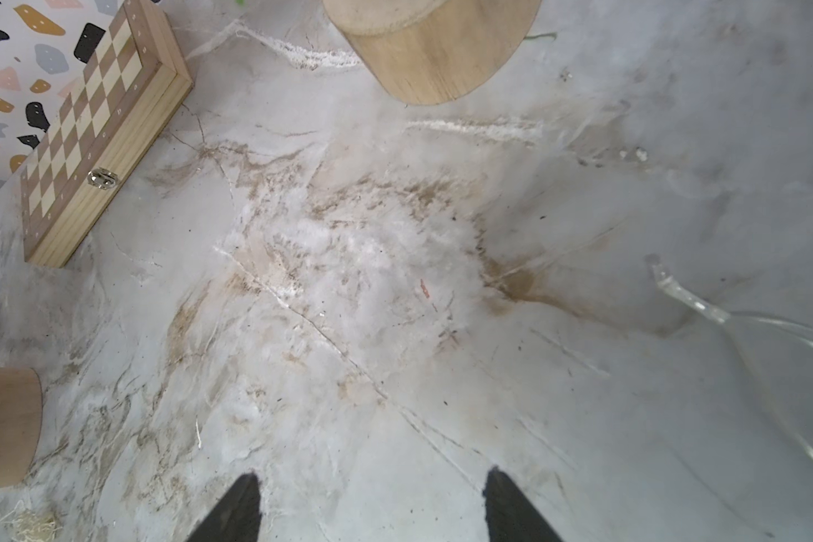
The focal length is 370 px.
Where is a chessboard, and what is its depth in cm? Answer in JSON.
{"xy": [130, 91], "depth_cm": 31.1}
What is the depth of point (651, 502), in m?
0.125
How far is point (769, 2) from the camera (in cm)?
13.1
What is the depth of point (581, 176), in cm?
15.3
